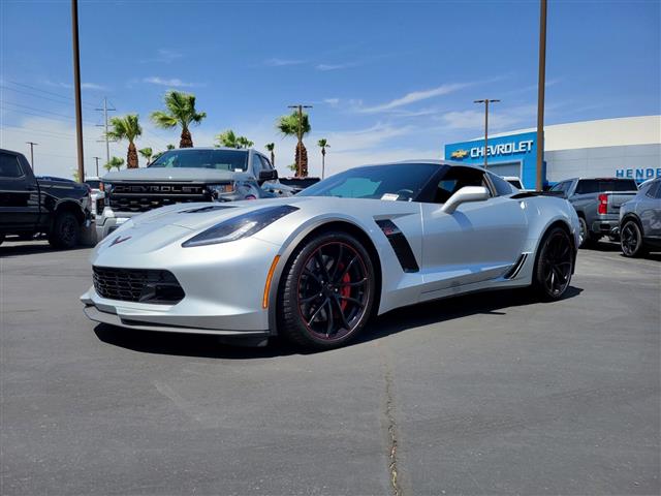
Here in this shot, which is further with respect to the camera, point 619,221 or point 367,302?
point 619,221

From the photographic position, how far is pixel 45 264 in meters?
8.30

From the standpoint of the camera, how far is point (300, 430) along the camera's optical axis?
7.70 feet

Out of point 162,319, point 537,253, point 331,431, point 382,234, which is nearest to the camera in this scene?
point 331,431

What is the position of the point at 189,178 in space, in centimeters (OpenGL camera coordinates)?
(-180, 89, -708)

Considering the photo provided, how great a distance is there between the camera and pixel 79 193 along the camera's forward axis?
11.2 meters

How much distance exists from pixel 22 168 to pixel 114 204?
3.84 meters

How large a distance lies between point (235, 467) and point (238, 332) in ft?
4.01

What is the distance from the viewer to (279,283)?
329cm

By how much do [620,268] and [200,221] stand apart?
7408 millimetres

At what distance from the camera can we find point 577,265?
9.05 meters

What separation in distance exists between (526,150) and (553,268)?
3877 centimetres

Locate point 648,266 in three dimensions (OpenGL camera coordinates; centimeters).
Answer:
(514, -29, -898)

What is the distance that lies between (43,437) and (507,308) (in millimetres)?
3981

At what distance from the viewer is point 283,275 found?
3322mm

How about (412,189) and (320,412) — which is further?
(412,189)

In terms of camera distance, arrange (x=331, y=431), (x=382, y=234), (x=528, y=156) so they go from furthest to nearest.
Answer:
(x=528, y=156)
(x=382, y=234)
(x=331, y=431)

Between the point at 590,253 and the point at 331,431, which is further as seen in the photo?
the point at 590,253

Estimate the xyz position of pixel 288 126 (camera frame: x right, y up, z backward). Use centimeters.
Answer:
(-362, 1051, -4800)

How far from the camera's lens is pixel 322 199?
379cm

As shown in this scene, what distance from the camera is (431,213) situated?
422 cm

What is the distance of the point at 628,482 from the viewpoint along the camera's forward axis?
6.53ft

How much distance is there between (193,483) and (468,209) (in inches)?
130
